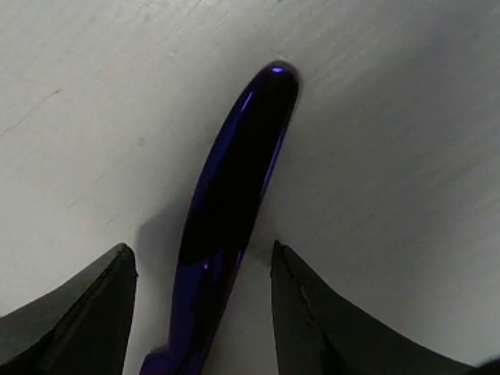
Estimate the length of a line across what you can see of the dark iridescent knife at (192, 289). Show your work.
True size ≈ 1.6 cm
Edges: (173, 283), (225, 301)
Size in pixels = √((225 - 173)² + (301 - 283)²) = 55 px
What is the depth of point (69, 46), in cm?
13.1
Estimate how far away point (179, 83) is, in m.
0.131
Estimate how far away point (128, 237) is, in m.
0.154
